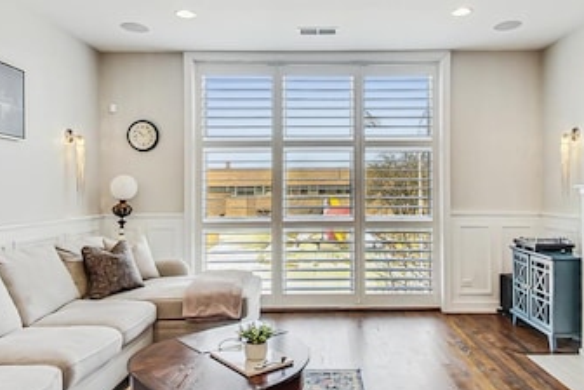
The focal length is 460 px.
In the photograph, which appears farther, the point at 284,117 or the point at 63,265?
the point at 284,117

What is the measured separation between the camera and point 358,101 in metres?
4.75

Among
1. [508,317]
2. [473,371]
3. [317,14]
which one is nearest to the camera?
[473,371]

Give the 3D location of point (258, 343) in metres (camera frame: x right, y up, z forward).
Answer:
(-0.14, -0.68, 2.12)

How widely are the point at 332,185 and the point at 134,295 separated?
2.22m

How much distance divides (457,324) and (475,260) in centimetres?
76

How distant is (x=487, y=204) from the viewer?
4.64m

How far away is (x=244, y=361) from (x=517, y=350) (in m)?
2.44

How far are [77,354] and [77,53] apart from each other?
313 cm

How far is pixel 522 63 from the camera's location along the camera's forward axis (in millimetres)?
4592

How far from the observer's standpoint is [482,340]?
12.4ft

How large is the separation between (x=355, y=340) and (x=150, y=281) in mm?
1778

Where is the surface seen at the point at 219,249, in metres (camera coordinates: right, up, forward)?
(-0.73, -0.57, 4.85)

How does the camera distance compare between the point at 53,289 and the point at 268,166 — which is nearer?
the point at 53,289

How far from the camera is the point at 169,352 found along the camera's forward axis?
7.81 feet

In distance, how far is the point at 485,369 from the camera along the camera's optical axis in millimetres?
3151

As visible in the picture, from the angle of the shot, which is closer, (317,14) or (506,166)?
(317,14)

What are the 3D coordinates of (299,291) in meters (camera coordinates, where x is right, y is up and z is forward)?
(0.11, -1.00, 4.81)

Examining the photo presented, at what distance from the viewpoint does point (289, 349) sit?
2.41 metres

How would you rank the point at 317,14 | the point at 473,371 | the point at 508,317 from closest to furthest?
the point at 473,371 < the point at 317,14 < the point at 508,317

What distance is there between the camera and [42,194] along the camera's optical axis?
3.91 meters

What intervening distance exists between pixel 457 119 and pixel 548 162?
39.3 inches

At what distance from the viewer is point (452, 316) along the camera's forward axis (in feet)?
14.9
